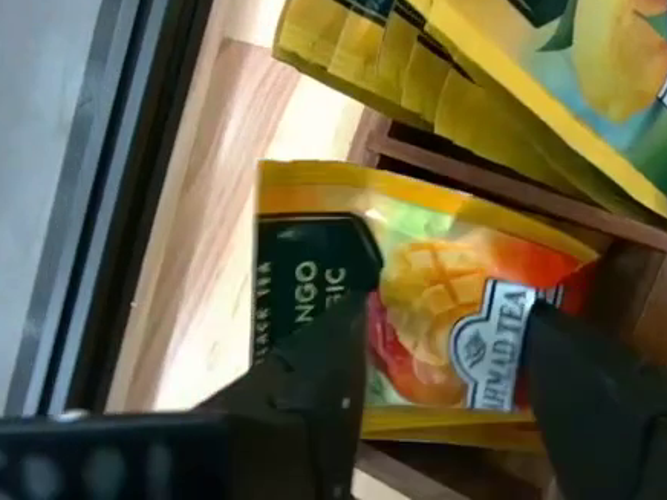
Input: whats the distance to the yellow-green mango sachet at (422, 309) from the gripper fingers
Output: 1.3 cm
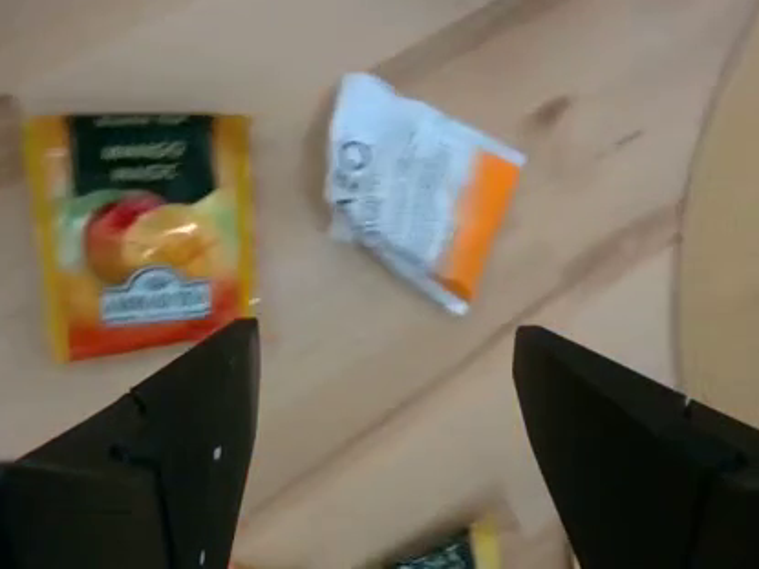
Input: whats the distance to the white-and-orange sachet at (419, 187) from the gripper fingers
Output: 15.9 cm
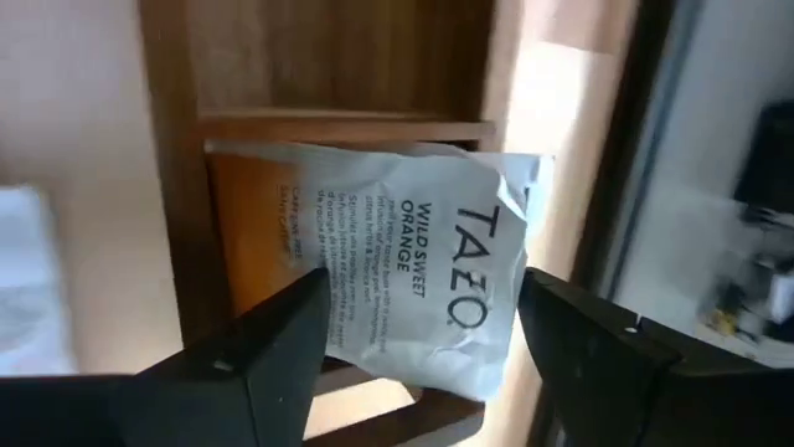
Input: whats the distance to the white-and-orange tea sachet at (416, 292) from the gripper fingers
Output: 1.1 cm
